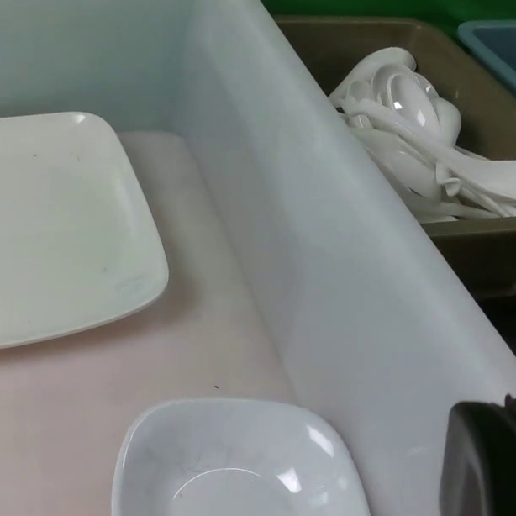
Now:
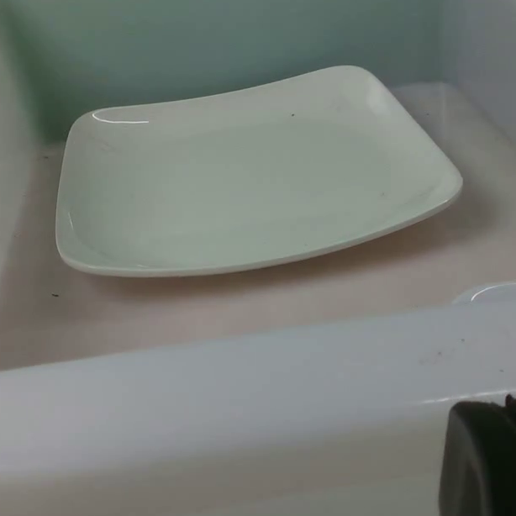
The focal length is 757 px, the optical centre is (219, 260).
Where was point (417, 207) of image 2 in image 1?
[129, 297]
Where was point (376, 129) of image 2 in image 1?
[109, 189]
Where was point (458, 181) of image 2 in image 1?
[166, 275]
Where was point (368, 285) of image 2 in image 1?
[78, 370]
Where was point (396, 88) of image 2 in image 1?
[133, 136]
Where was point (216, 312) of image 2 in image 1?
out of view
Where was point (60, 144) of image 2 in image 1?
out of view
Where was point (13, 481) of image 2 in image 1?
out of view
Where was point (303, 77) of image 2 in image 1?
[48, 115]
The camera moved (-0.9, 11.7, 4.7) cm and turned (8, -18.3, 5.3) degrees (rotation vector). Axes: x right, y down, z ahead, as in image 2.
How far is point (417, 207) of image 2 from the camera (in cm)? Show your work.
Match in image 1: (129, 297)
Lens distortion: small
Without the rotation = (129, 297) rotated by (-8, 18.3, -5.3) degrees = (383, 403)
Disparity in y = 403 - 207 = 196 px
Pixels from centre = 403 - 260 = 143 px
Depth = (focal length × move down - pixels from centre × move ahead) / disparity = (757 × 11.7 - 143 × 4.7) / 196 = (8856.9 - 672.1) / 196 = 8184.8 / 196 = 41.8 cm
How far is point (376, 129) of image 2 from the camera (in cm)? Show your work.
Match in image 1: (109, 189)
Lens distortion: small
Without the rotation = (109, 189) rotated by (-8, 18.3, -5.3) degrees = (352, 295)
Disparity in y = 295 - 129 = 166 px
Pixels from centre = 295 - 260 = 35 px
Depth = (focal length × move down - pixels from centre × move ahead) / disparity = (757 × 11.7 - 35 × 4.7) / 166 = (8856.9 - 164.5) / 166 = 8692.4 / 166 = 52.4 cm
